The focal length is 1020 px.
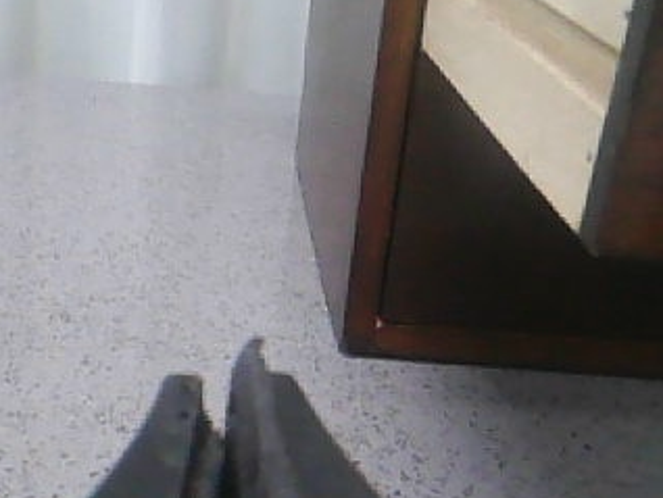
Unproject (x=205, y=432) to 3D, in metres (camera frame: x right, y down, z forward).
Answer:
(-0.013, 0.019, 0.107)

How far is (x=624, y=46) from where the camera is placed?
7.14 inches

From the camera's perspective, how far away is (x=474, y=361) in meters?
0.38

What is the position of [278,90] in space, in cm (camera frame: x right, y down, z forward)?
(-4.1, -12.2, 78.3)

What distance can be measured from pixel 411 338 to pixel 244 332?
0.203ft

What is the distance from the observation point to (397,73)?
0.34 m

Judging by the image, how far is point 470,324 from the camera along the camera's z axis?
0.37 metres

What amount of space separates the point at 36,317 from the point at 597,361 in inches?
8.11

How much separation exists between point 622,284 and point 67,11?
1.667 feet

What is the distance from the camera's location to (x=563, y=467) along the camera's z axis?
0.32 metres

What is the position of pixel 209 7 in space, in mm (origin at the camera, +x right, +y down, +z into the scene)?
(-91, -180, 751)

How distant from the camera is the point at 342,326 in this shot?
373 mm

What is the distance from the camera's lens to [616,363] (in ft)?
1.26

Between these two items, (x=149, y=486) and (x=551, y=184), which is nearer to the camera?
(x=149, y=486)

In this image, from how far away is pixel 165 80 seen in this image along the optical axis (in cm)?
76.9

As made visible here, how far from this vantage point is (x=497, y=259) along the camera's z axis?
367mm

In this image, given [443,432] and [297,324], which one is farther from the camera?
[297,324]

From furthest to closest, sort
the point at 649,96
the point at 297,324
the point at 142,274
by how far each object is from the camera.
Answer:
the point at 142,274, the point at 297,324, the point at 649,96

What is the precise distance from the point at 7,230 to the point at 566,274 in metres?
0.25

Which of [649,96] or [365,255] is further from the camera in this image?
[365,255]

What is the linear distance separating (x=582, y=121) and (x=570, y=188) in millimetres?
13

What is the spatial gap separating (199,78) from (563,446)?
508 mm

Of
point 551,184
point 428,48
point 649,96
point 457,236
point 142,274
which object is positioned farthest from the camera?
point 142,274
